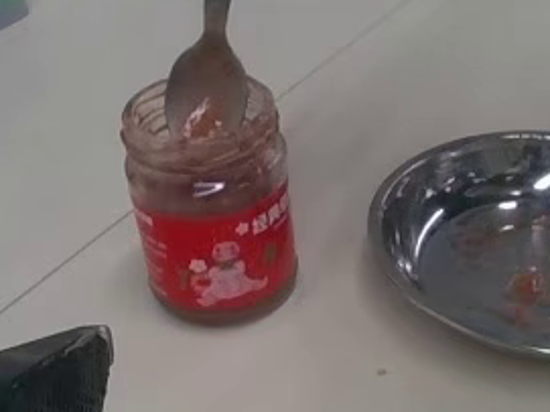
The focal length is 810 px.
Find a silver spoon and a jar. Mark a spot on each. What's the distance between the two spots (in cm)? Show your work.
Silver spoon: pixel (205, 102), depth ≈ 27.0 cm
Jar: pixel (210, 197), depth ≈ 27.1 cm
Gap in the image plane ≈ 3.2 cm
Depth gap = 27.1 − 27.0 = 0.1 cm
Distance = √(gap in the image plane² + depth gap²) = √(3.2² + 0.1²) = 3.2 cm
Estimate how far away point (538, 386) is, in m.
0.276
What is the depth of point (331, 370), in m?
0.287
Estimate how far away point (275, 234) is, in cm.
29.2
